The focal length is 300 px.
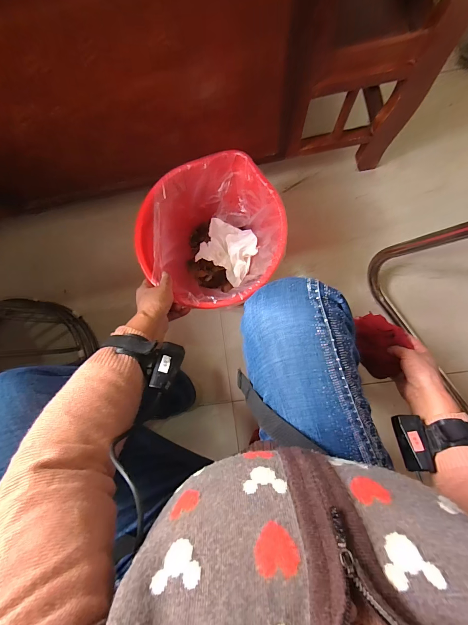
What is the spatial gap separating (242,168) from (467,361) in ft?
2.277

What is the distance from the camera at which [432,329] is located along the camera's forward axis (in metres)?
0.776

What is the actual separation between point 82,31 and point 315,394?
0.512 meters

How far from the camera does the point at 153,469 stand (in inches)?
18.00

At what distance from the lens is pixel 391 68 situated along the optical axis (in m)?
0.500

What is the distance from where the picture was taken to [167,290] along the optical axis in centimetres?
48.8

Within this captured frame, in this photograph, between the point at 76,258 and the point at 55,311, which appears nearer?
the point at 55,311

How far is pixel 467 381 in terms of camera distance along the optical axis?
0.728m

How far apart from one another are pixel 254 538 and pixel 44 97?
61.1 cm

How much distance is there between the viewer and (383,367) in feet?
1.738

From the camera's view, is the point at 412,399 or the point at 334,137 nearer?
the point at 412,399

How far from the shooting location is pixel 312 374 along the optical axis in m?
0.323

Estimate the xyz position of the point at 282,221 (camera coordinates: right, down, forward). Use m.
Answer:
(0.087, -0.161, 0.527)

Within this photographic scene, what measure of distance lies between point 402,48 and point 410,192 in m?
0.376

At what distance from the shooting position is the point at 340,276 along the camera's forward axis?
31.76 inches

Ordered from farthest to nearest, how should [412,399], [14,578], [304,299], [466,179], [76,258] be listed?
[76,258] > [466,179] > [412,399] > [304,299] > [14,578]

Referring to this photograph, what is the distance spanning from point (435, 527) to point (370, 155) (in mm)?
770

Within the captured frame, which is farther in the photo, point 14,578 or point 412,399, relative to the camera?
point 412,399

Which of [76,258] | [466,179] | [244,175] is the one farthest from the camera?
[76,258]

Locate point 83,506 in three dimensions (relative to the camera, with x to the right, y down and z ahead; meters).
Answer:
(-0.118, 0.153, 0.234)

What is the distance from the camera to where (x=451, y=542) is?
175mm

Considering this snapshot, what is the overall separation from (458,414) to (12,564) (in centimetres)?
49.0

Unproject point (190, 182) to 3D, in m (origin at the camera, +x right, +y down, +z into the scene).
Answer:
(-0.082, -0.248, 0.567)
